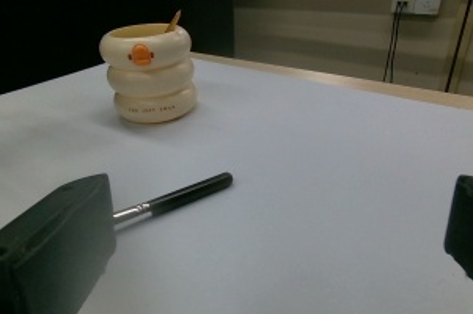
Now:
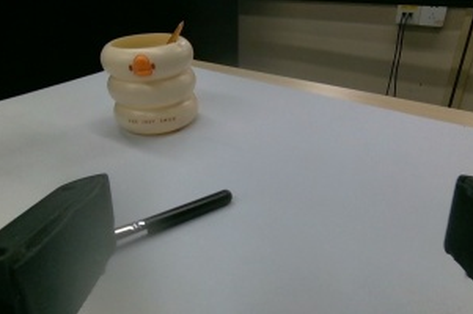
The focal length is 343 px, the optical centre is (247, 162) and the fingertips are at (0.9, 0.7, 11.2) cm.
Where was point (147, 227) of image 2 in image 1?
[151, 209]
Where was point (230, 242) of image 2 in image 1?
[232, 222]
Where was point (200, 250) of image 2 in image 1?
[203, 230]
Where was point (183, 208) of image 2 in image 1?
[185, 190]
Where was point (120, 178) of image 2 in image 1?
[121, 166]
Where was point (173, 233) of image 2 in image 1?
[177, 214]
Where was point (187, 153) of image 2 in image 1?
[187, 139]
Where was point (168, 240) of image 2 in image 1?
[172, 222]
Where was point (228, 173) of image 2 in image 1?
[228, 157]
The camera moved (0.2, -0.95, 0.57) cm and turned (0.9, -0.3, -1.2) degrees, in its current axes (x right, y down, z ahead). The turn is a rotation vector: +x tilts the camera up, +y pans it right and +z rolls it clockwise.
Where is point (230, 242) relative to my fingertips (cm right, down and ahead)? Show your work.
In image 1: (232, 222)
Lens distortion: small
Corrected for the turn = (232, 222) rotated by (-0.9, 0.3, 1.2) degrees = (232, 227)
Parallax in y = 227 − 242 = -15 px
Pixels from centre = 227 − 162 = 65 px
Depth = (focal length × move down − pixels from centre × move ahead) / parallax = (343 × (-0.95) − 65 × 0.57) / (-15) = (-325.85 − 37.05) / (-15) = -362.9 / (-15) = 24.2 cm
Right of the camera = (x − centre x) × depth / focal length = (230 − 247) × 24.2 / 343 = -1.2 cm
Down from the camera = (y − centre y) × depth / focal length = (242 − 162) × 24.2 / 343 = 5.6 cm
Offset = (right, down, depth) − fingertips = (-1.2, 5.6, 24.2) − (0.9, 0.7, 11.2) = (-2.1, 4.9, 13.0) cm
If I closed now, would that point be between the fingertips? no
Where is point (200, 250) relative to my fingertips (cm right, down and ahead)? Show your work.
In image 1: (203, 230)
Lens distortion: small
Corrected for the turn = (203, 230) rotated by (-0.9, 0.3, 1.2) degrees = (203, 235)
Parallax in y = 235 − 250 = -15 px
Pixels from centre = 235 − 162 = 73 px
Depth = (focal length × move down − pixels from centre × move ahead) / parallax = (343 × (-0.95) − 73 × 0.57) / (-15) = (-325.85 − 41.61) / (-15) = -367.46 / (-15) = 24.5 cm
Right of the camera = (x − centre x) × depth / focal length = (200 − 247) × 24.5 / 343 = -3.4 cm
Down from the camera = (y − centre y) × depth / focal length = (250 − 162) × 24.5 / 343 = 6.3 cm
Offset = (right, down, depth) − fingertips = (-3.4, 6.3, 24.5) − (0.9, 0.7, 11.2) = (-4.3, 5.6, 13.3) cm
If I closed now, would that point be between the fingertips? no
